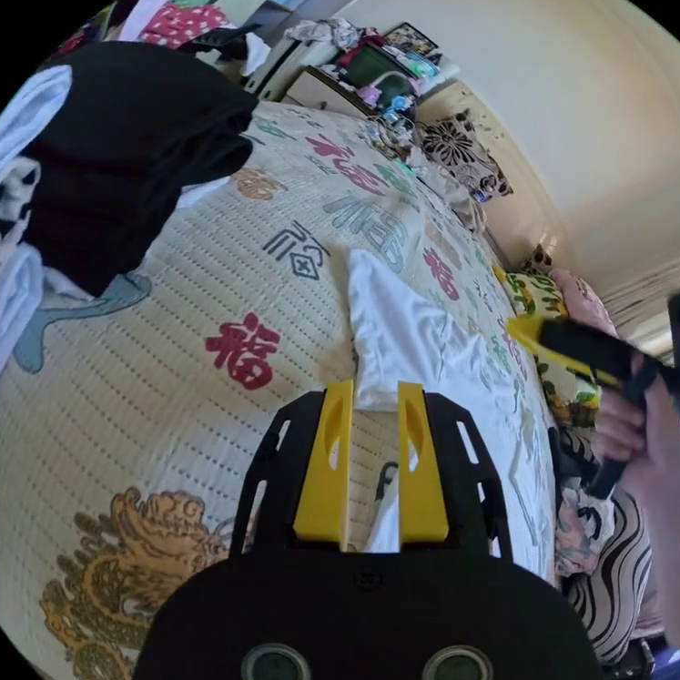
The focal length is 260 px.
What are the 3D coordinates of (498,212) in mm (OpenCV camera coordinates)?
(1256, -1115, 1747)

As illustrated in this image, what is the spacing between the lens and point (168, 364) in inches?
6.33

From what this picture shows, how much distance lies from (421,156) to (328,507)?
1.62 metres

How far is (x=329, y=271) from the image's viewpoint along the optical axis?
0.32 metres

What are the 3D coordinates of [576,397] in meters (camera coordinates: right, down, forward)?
(1.185, 0.249, 0.909)

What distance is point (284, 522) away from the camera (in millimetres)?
58

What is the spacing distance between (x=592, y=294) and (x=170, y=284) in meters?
2.21

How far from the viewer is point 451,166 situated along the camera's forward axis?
146.3 centimetres

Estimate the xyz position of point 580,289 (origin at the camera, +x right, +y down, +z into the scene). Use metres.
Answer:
(1.643, -0.435, 1.276)

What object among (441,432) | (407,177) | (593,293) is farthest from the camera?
(593,293)

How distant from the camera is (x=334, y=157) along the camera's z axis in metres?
0.56

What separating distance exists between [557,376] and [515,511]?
105.6 cm

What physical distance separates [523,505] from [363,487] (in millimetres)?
452

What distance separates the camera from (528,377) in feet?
2.73

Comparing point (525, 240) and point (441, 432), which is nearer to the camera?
point (441, 432)

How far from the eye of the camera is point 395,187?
0.73 metres

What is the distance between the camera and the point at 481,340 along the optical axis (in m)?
0.53

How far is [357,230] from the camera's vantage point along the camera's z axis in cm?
40.4

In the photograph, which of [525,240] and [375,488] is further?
[525,240]

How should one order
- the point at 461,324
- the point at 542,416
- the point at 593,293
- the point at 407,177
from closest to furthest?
the point at 461,324, the point at 542,416, the point at 407,177, the point at 593,293

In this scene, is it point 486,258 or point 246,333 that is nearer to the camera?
point 246,333

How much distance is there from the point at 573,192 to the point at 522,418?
7.691 ft

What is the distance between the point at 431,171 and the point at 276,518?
5.325 feet
